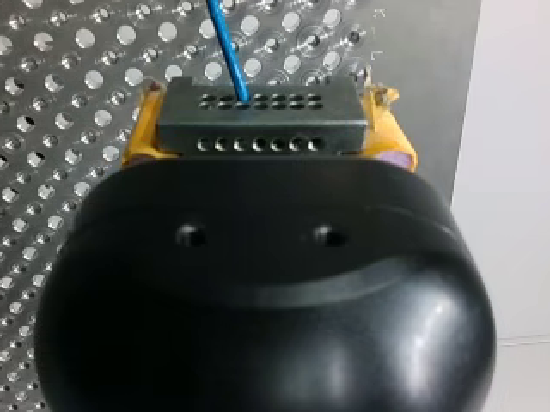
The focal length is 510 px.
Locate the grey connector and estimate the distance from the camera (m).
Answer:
[262,129], 0.107 m

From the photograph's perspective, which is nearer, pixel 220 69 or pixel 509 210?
pixel 220 69

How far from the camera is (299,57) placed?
10.14 inches

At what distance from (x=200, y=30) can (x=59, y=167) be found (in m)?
0.10

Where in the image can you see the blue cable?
(227, 47)

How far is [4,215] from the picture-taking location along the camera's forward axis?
10.65 inches

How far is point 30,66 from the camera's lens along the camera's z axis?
0.24 m

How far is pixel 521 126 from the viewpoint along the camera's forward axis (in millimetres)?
525

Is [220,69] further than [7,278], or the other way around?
[7,278]

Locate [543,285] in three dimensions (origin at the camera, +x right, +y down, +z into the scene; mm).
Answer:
(299, 89, 597)

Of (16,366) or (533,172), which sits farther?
(533,172)

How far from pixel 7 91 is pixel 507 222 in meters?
0.50

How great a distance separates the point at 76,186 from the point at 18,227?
42 mm

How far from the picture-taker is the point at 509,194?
1.813 ft

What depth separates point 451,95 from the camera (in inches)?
10.78

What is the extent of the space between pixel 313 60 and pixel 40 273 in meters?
0.19

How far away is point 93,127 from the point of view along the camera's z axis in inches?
10.19

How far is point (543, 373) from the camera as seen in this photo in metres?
0.58

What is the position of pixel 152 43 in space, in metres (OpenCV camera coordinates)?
(-0.059, -0.079, 0.247)
